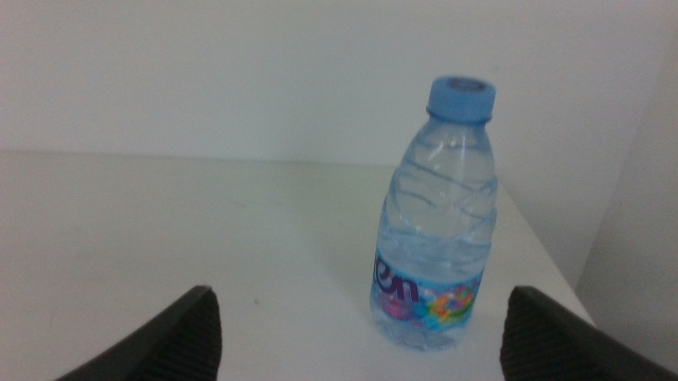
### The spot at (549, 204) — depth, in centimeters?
54.4 cm

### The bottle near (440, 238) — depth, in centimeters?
25.5 cm

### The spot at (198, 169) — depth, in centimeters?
48.7 cm

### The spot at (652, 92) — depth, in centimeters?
48.7 cm

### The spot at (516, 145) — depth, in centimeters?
51.3 cm

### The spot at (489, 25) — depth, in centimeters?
45.9 cm

